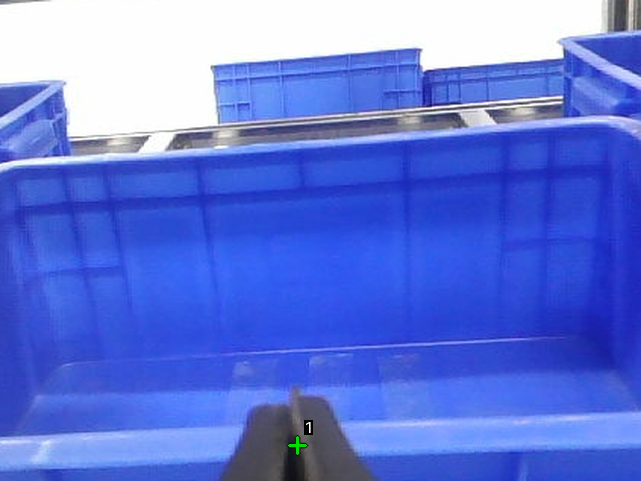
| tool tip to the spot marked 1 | 20 mm |
